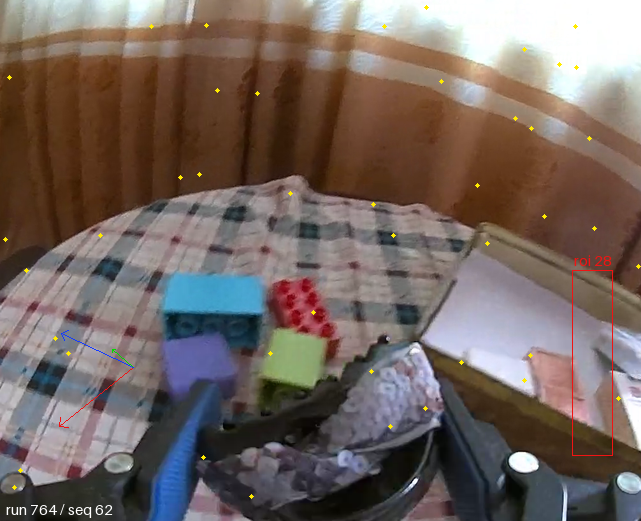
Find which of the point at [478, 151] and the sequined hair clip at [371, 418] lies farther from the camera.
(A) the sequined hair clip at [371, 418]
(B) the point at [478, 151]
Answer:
B
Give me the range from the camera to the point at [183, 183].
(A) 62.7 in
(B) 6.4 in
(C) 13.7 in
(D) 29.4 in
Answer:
D
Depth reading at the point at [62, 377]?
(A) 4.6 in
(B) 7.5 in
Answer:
B
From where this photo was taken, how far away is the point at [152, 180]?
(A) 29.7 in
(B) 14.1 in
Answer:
A
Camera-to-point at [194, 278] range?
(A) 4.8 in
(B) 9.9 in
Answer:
B
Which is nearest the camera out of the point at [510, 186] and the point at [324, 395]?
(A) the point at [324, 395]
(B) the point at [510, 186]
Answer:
A
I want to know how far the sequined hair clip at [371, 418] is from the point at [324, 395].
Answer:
0.6 in.
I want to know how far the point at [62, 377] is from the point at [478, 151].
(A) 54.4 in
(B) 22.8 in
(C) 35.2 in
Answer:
B
